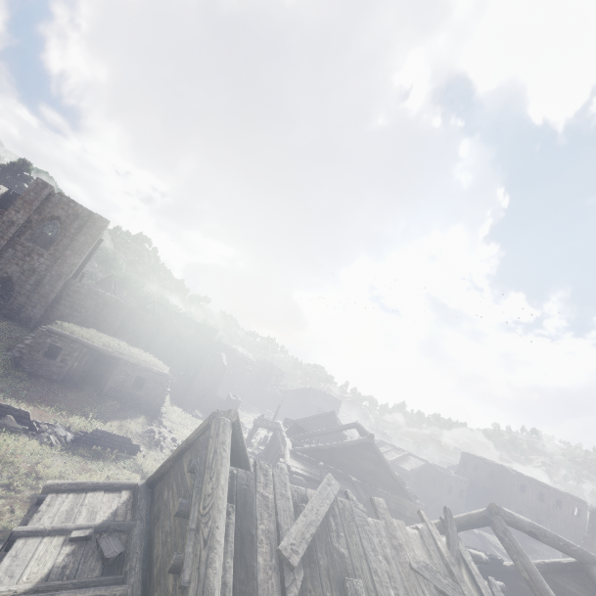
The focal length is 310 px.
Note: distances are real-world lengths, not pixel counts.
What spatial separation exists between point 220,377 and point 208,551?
38.3 meters

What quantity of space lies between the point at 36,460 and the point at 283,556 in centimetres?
1378

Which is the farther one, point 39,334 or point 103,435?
point 39,334

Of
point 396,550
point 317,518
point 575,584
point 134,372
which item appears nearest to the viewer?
point 317,518

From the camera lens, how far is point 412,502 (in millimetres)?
19314

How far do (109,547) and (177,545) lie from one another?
8.07ft

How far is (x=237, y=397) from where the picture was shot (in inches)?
1406

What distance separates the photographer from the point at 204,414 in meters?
32.2

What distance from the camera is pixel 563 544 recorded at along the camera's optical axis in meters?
10.4

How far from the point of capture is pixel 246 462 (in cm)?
728

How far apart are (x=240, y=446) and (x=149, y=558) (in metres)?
2.66

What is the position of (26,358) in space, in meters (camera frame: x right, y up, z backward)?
(-16.30, -3.66, -19.11)

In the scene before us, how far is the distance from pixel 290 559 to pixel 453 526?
530 cm

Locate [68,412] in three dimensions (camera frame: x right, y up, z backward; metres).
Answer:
(-12.59, -6.30, -17.51)

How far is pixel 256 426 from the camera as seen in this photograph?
2815 cm

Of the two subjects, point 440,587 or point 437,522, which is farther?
point 437,522

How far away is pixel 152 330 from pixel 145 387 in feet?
30.5

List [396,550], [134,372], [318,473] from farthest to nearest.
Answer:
[134,372] > [318,473] > [396,550]

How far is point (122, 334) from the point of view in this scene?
29199 millimetres

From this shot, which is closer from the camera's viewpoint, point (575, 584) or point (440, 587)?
point (440, 587)

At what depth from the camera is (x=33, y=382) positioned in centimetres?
1850

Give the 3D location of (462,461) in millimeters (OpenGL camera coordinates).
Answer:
(22407, -22259, -42821)

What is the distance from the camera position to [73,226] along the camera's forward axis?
27328 millimetres
